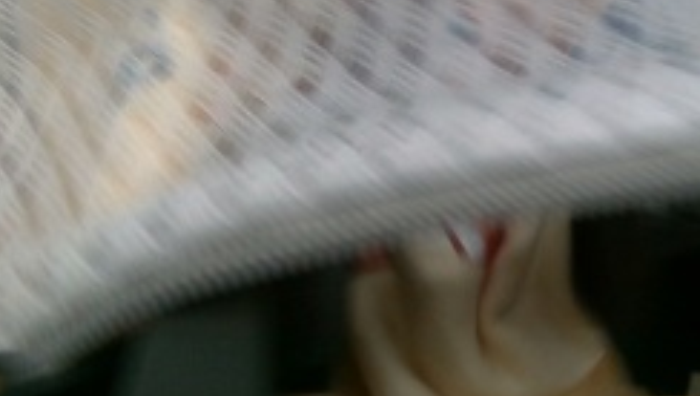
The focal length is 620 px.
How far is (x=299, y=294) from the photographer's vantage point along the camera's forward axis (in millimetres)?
75

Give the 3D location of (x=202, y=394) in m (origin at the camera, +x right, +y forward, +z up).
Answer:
(-0.013, 0.059, -0.018)

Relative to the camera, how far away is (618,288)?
7.7 centimetres

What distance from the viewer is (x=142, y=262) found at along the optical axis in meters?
0.070

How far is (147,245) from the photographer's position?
0.231ft

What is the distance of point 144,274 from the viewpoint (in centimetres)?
7.0

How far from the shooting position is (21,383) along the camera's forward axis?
0.210ft

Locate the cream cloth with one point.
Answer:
(480, 363)

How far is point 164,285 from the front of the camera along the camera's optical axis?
70 millimetres

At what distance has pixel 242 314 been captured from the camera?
6.9 cm
